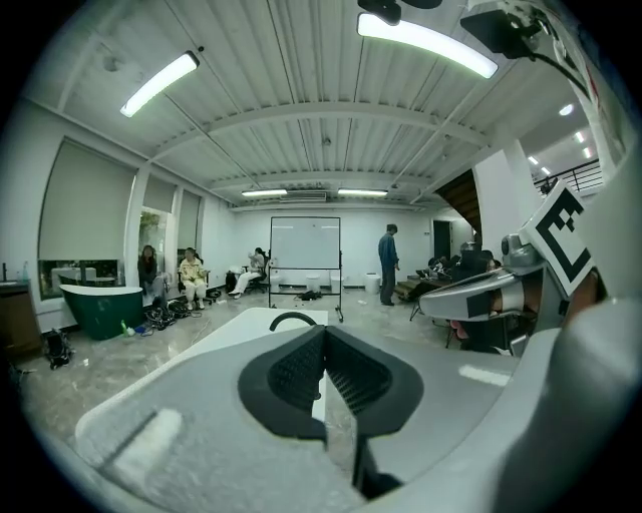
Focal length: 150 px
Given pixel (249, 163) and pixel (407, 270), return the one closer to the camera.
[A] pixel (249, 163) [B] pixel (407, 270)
[A] pixel (249, 163)
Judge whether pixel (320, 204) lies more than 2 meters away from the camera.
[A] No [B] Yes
[B] Yes
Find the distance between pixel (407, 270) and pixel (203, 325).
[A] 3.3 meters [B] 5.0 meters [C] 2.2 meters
[B] 5.0 meters
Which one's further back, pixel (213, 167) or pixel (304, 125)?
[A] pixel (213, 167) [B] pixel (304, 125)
[A] pixel (213, 167)
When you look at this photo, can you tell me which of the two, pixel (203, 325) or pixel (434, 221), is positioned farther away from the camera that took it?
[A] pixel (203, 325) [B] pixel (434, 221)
[B] pixel (434, 221)
